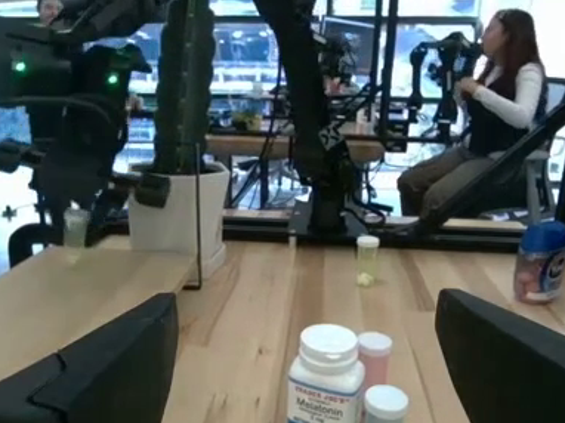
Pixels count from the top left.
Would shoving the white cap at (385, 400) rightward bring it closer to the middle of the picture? no
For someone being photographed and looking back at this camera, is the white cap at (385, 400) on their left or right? left
